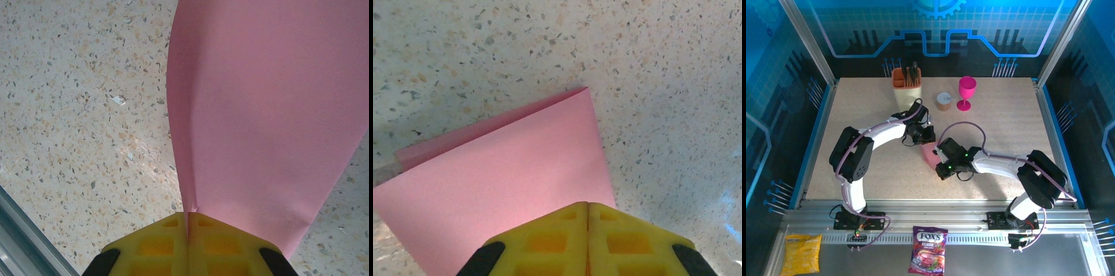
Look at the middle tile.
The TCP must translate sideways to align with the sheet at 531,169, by 2.9 cm left.
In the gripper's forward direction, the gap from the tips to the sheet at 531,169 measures 4.0 cm.
